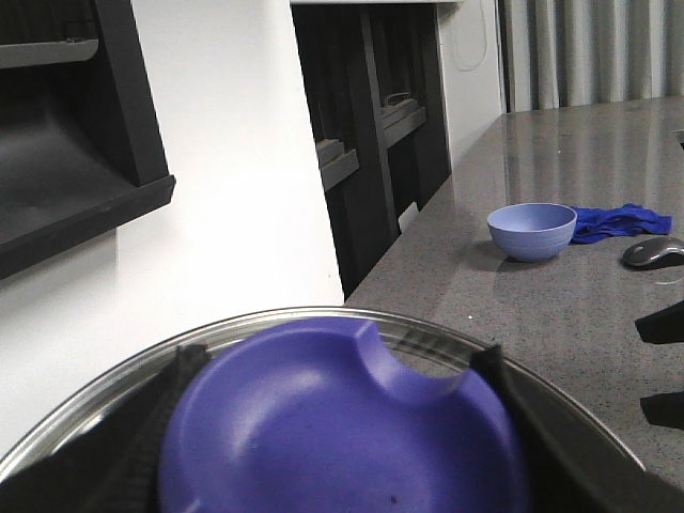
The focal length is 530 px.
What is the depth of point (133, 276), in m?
0.484
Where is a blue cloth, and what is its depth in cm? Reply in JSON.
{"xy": [631, 219], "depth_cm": 96.6}
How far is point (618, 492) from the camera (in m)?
0.069
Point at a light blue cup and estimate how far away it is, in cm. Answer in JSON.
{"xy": [532, 241], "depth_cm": 87.8}
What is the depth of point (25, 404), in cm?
38.6
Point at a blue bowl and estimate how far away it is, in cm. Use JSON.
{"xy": [305, 419], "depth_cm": 9.2}
